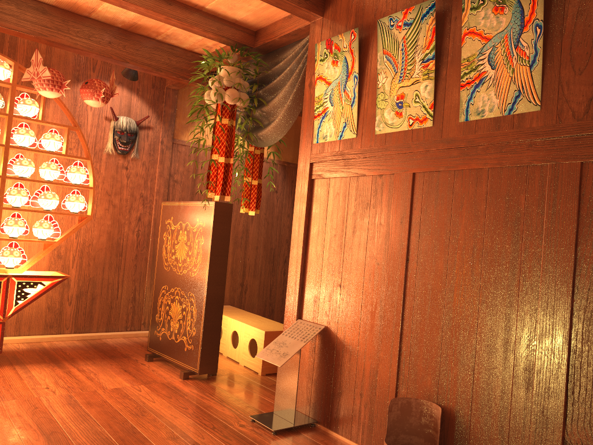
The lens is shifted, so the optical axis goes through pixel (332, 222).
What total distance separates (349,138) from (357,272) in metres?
0.74

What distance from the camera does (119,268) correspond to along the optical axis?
476 cm

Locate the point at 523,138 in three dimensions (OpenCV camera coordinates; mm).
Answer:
(766, -338, 2053)

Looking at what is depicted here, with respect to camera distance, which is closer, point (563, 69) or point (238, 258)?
point (563, 69)

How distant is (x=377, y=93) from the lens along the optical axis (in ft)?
8.83

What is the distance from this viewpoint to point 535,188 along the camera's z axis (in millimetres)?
2020

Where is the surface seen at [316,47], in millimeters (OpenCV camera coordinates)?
(-95, -1051, 3080)

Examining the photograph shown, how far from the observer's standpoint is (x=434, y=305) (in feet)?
7.69

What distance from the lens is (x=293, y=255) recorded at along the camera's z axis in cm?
315

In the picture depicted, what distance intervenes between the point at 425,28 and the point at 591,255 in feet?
4.28

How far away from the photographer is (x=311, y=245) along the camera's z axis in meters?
3.07

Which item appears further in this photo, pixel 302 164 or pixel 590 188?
pixel 302 164

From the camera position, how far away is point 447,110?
7.73ft

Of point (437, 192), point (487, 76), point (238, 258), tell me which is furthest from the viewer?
point (238, 258)

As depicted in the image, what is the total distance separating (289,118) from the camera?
3.49 m

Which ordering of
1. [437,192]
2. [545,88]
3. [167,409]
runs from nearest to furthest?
[545,88]
[437,192]
[167,409]

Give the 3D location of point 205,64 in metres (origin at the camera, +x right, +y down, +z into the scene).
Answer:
(-0.91, -1.14, 3.68)

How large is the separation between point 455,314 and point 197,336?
6.63ft

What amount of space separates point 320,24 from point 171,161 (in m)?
2.51

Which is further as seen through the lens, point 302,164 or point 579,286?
point 302,164

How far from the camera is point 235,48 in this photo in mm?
3731

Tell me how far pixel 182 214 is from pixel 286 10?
1.68m

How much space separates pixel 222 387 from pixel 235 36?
2.45 m
